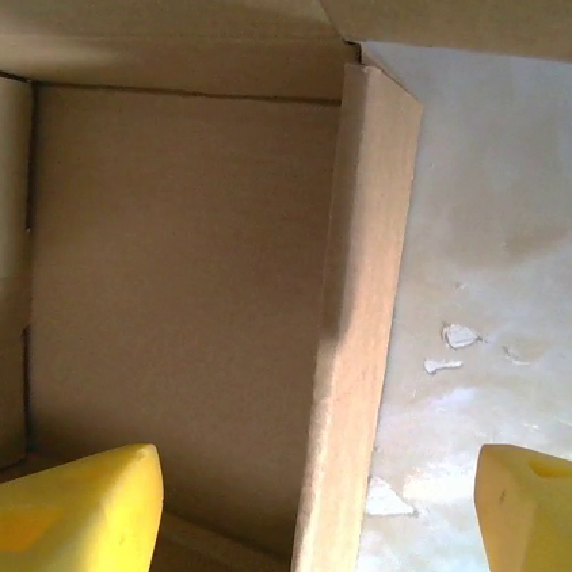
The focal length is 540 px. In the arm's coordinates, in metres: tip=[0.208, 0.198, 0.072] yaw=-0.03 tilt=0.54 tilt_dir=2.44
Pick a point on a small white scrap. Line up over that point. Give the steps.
Small white scrap: at (458, 338)
Where the gripper would land: (415, 366)
Gap right in the picture ~ 0.012 m
Gap up in the picture ~ 0.009 m
Picture right, in the arm's axes = (cos(yaw), sin(yaw)) = (cos(-0.03), sin(-0.03)) = (1.000, -0.030)
Picture up, in the arm's axes = (-sin(yaw), cos(yaw)) = (0.030, 1.000)
Move = gap right * picture right + gap up * picture up = 0.012 * (1.000, -0.030) + 0.009 * (0.030, 1.000) = (0.012, 0.009) m
New position = tip + move = (0.208, 0.198) + (0.012, 0.009) = (0.220, 0.207) m
Distance to move = sqrt(0.012**2 + 0.009**2) = 0.015 m
Already lined up (within 0.02 m)? 0.015 < 0.02, so yes
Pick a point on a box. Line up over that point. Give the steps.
Box: at (148, 161)
Where the gripper would land: (415, 366)
Gap right in the picture ~ -0.093 m
Gap up in the picture ~ 0.060 m
Picture right, in the arm's axes = (cos(yaw), sin(yaw)) = (cos(-0.03), sin(-0.03)) = (1.000, -0.030)
Picture up, in the arm's axes = (-sin(yaw), cos(yaw)) = (0.030, 1.000)
Move = gap right * picture right + gap up * picture up = -0.093 * (1.000, -0.030) + 0.060 * (0.030, 1.000) = (-0.091, 0.063) m
New position = tip + move = (0.208, 0.198) + (-0.091, 0.063) = (0.117, 0.261) m
Distance to move = sqrt((-0.091)**2 + 0.063**2) = 0.111 m
Already lined up (within 0.02 m)? 0.111 >= 0.02, so no
